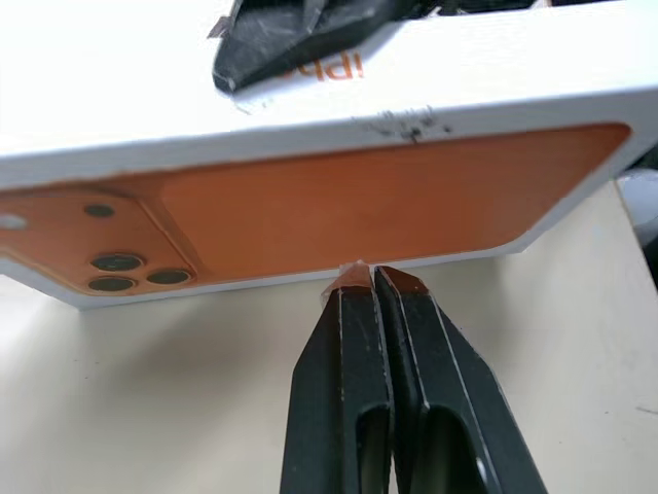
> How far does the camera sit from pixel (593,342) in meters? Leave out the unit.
0.181
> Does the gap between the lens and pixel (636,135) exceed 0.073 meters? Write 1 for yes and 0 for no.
1
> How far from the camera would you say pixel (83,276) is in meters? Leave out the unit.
0.136
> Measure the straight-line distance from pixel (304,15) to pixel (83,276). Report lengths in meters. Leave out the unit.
0.111
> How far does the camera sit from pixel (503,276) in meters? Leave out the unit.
0.193
